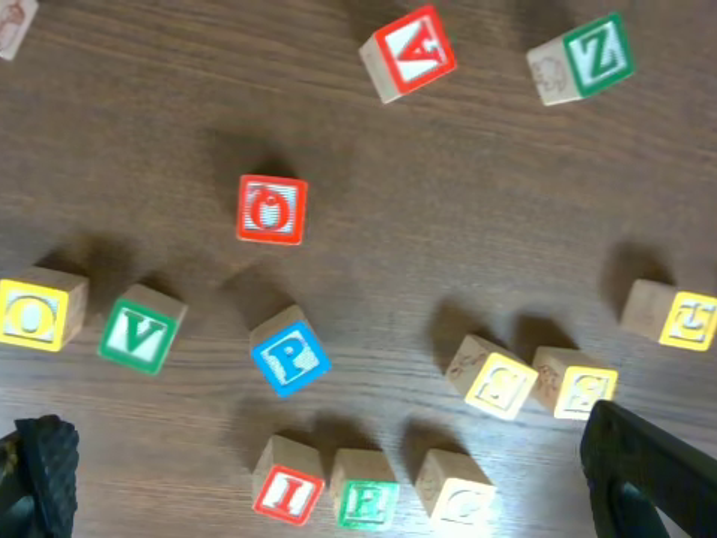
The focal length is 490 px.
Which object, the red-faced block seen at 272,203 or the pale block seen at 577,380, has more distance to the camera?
the pale block
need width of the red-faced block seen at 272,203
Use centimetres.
3.0 cm
